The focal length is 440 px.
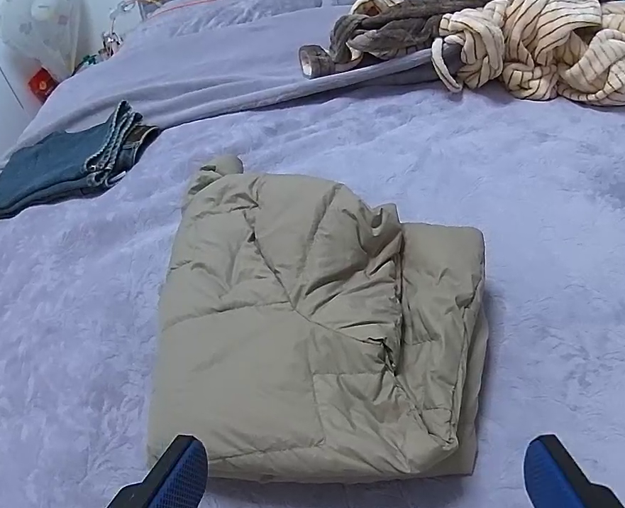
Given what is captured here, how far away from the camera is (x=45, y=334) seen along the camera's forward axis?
0.534 m

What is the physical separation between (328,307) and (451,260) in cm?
11.5

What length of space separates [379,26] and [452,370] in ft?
2.037

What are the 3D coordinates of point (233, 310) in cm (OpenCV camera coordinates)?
(-6.8, 4.7, 36.5)

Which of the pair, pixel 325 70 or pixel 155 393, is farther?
pixel 325 70

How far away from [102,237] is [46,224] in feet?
0.647

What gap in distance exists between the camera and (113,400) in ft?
1.469

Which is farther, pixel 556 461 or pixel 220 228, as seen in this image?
pixel 220 228

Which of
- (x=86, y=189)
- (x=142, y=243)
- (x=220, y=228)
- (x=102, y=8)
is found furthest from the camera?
(x=102, y=8)

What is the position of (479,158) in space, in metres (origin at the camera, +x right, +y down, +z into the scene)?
(0.233, -0.143, 0.579)

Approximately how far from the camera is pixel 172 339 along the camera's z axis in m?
0.369

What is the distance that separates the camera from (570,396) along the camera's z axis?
0.334 meters

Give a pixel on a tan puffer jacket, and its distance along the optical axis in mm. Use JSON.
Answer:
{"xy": [318, 328], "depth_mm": 333}

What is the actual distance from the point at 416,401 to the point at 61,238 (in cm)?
62.4

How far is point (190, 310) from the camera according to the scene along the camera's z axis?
0.380 m

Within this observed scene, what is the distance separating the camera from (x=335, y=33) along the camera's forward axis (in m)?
0.719

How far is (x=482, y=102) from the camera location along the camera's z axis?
69.6 cm

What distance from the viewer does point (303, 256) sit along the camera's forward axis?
0.376 metres
